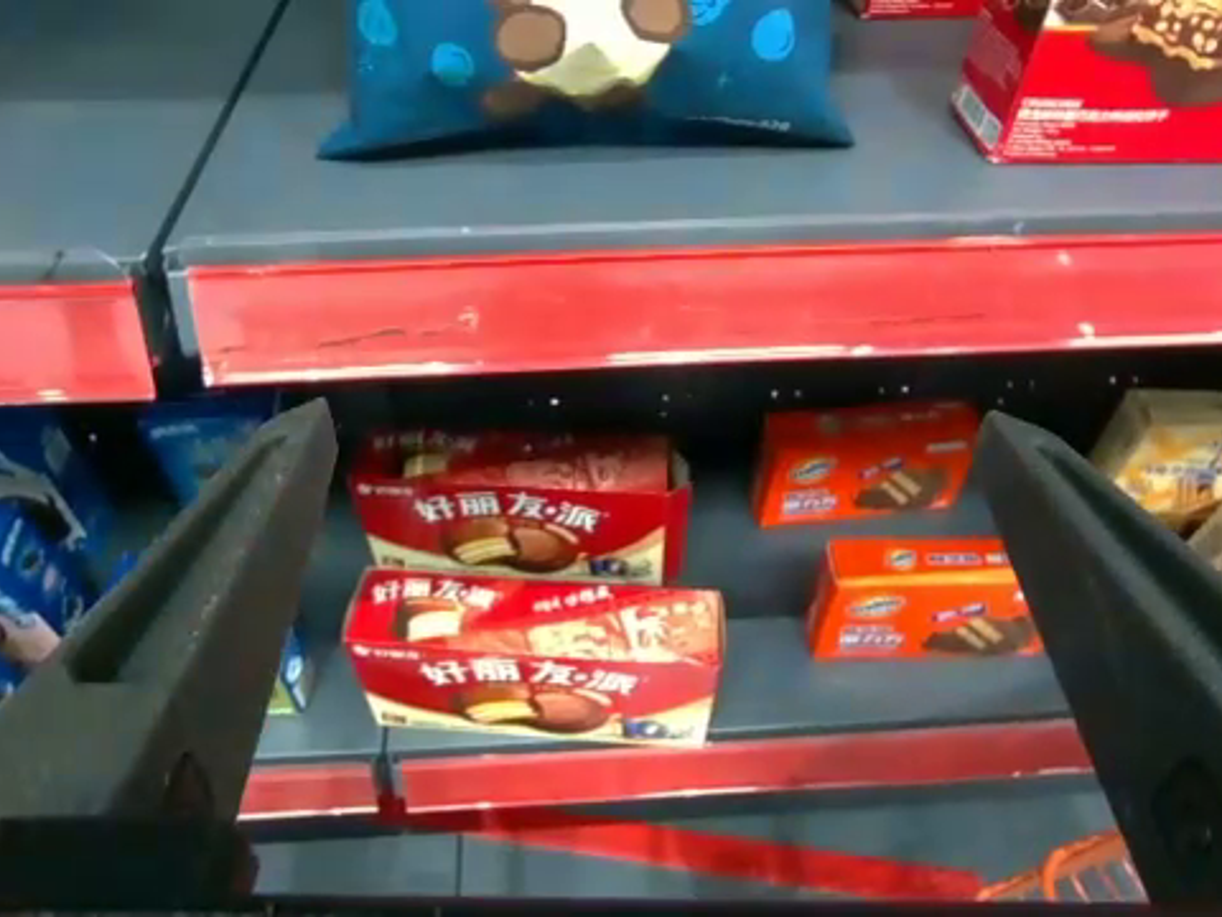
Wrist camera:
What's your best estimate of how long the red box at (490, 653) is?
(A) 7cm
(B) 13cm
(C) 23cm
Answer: C
